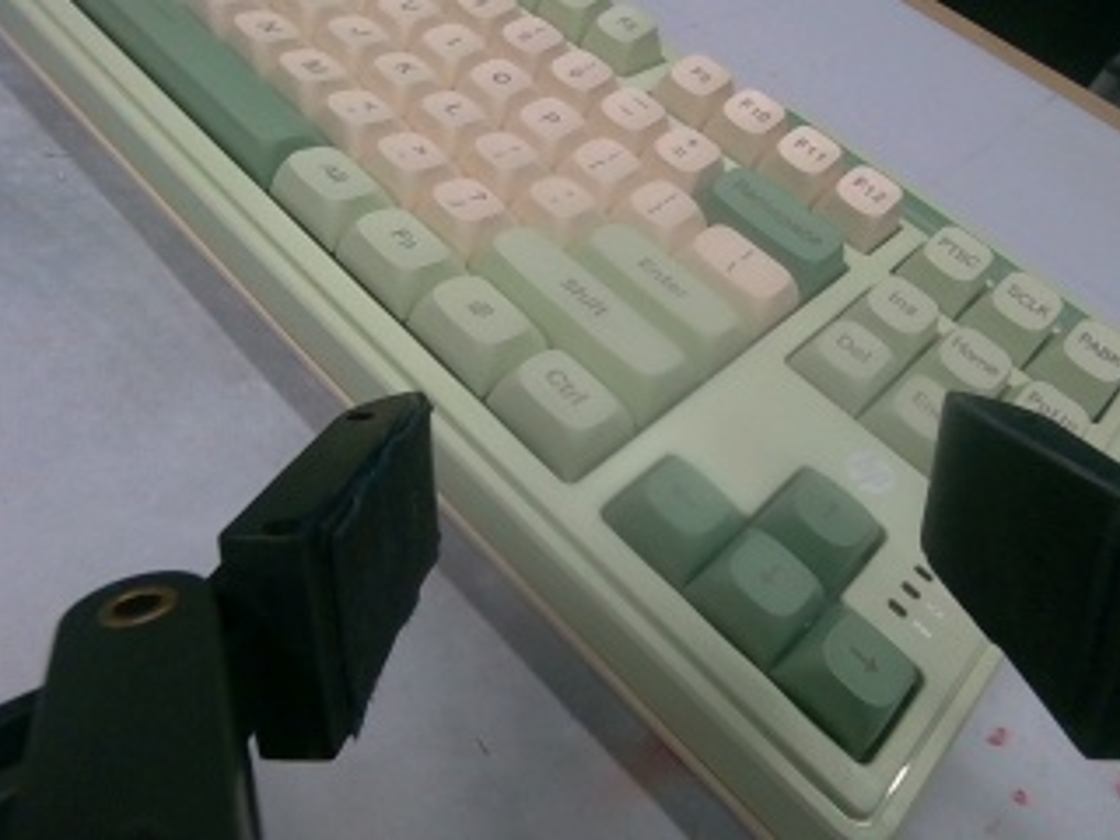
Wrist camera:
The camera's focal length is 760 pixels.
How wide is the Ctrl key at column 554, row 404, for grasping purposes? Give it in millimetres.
22 mm
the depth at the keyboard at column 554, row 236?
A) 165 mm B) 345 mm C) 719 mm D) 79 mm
A
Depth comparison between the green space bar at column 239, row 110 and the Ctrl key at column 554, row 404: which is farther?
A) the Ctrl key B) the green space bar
B
